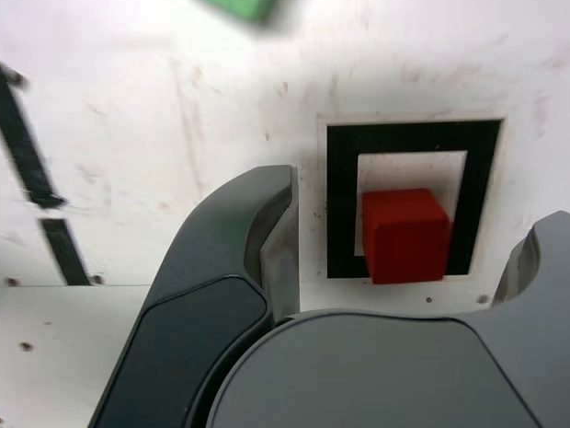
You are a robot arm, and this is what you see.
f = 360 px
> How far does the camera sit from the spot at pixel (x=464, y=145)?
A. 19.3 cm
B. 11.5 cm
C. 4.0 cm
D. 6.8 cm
A
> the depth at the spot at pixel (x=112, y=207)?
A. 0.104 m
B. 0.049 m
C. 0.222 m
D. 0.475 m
C
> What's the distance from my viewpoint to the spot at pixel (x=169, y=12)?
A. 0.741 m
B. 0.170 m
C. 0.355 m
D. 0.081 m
B
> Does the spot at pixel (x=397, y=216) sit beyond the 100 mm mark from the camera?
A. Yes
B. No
A
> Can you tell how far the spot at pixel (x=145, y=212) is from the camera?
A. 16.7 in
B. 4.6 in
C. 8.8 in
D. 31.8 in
C
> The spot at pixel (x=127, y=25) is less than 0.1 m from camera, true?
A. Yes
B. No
B
